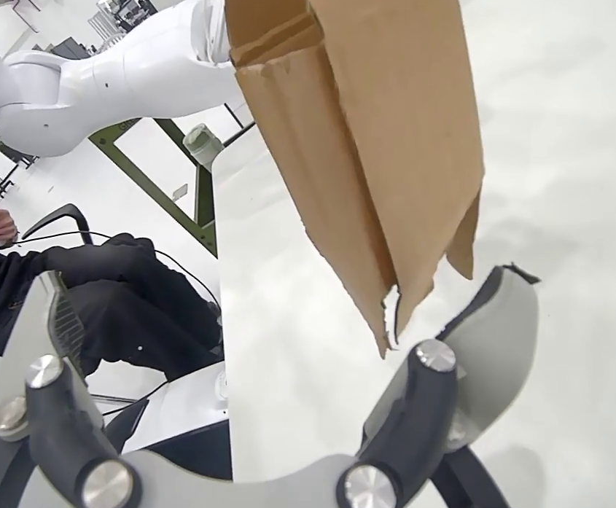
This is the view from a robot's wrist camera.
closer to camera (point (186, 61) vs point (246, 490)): point (246, 490)
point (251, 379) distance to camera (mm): 322
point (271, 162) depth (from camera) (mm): 520
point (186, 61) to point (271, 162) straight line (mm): 206
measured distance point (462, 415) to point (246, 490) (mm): 53
